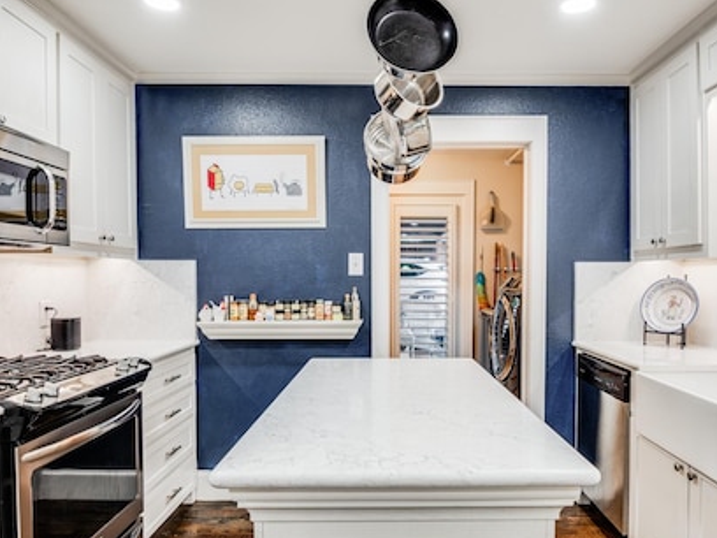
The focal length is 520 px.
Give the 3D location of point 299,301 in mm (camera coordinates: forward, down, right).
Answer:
(3122, 196, -340)

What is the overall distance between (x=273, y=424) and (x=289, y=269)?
1.89 metres

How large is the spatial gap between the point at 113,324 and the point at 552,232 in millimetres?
2653

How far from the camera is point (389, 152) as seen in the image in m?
1.90

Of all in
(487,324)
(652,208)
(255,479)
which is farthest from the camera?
(487,324)

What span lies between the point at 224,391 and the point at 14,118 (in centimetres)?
173

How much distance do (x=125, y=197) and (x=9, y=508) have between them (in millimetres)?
1869

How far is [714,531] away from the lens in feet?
5.41

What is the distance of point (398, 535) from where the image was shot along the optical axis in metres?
1.01

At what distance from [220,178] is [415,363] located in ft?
5.48

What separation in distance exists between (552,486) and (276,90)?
2.76 meters

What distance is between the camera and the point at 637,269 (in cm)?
301

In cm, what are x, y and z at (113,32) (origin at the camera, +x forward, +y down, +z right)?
(261, -111, -115)

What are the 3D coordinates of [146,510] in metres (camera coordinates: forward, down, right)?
(2.46, 1.13, -0.98)

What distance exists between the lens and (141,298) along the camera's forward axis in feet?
10.5

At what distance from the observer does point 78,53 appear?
2.58 metres

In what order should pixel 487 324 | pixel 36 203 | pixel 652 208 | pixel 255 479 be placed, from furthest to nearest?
pixel 487 324 → pixel 652 208 → pixel 36 203 → pixel 255 479

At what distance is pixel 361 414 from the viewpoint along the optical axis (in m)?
1.41

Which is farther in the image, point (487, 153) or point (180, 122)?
point (487, 153)

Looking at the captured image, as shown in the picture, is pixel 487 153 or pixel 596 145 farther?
pixel 487 153

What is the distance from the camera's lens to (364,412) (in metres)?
1.42

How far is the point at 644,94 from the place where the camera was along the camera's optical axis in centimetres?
283

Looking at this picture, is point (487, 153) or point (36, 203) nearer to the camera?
point (36, 203)
